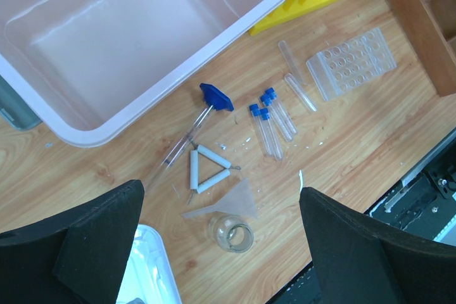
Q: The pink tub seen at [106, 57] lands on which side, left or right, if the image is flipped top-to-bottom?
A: Left.
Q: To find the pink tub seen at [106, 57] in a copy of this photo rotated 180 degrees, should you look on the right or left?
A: Right.
